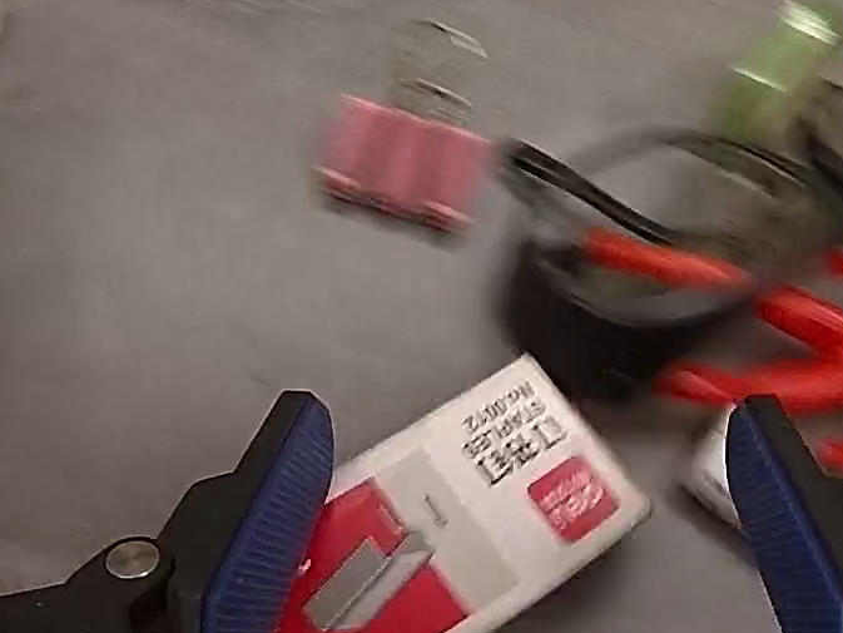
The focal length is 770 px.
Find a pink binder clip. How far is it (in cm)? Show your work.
Location: (402, 156)
Edges: (343, 98), (489, 141)
Apparent size = √((489 - 343)² + (141 - 98)²) = 152 px
True size ≈ 3.3 cm
Distance from the camera = focal length × true size / apparent size = 770 × 3.3 / 152 = 16.7 cm
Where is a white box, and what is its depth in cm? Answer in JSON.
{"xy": [471, 513], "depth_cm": 11.6}
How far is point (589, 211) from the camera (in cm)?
17.4
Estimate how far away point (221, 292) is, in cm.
14.9
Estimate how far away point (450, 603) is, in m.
0.108
